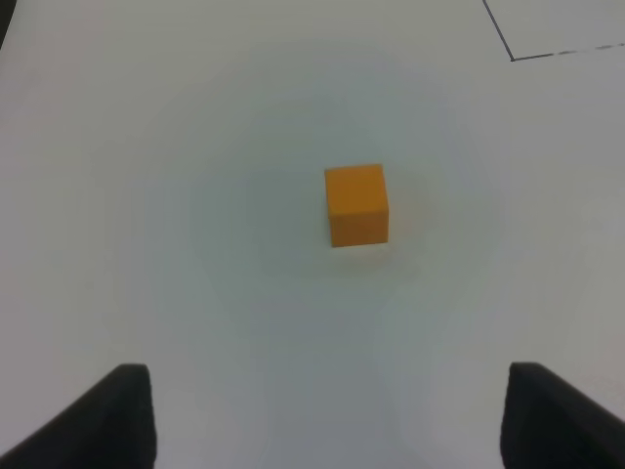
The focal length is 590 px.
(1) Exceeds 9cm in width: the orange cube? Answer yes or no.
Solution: no
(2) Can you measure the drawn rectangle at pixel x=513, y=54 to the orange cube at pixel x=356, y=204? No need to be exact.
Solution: 24cm
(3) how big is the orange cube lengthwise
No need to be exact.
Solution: 6cm
